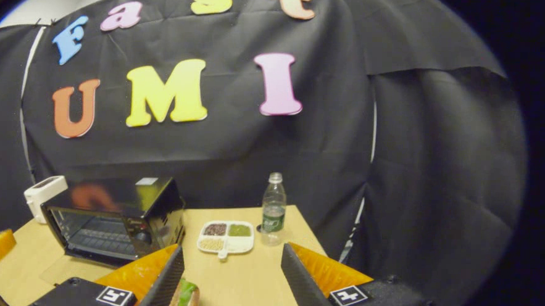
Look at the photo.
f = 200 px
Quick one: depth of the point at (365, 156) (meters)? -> The depth is 0.855 meters.
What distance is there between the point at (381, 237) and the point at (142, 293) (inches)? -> Approximately 35.5 inches.
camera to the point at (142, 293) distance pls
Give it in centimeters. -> About 5.5 centimeters from the camera.
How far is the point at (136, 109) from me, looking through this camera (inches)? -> That's 25.6 inches.
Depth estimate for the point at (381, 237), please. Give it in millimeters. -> Roughly 694 millimeters from the viewpoint.
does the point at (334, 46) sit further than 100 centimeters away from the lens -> No.
